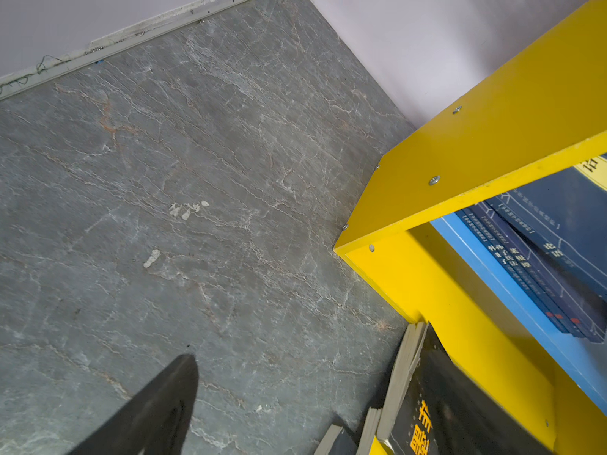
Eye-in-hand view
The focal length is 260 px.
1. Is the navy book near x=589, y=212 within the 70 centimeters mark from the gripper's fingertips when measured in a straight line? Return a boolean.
True
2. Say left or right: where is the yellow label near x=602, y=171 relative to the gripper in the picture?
Right
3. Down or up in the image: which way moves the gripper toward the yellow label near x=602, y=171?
Up
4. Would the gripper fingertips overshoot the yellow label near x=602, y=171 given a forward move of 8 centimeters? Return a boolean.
False
